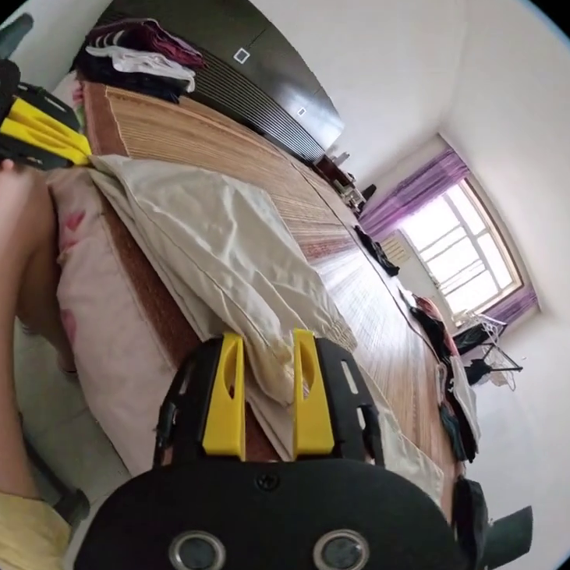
Depth-wise, the surface at (x=331, y=183) or the surface at (x=145, y=406): which comes first?
A. the surface at (x=331, y=183)
B. the surface at (x=145, y=406)
Answer: B
Where along the depth axis is the surface at (x=184, y=332), counting from the camera?
A. 66 cm
B. 36 cm
Answer: B
How far back from the lens is the surface at (x=158, y=383)?
A. 61 cm
B. 29 cm
C. 42 cm
Answer: B
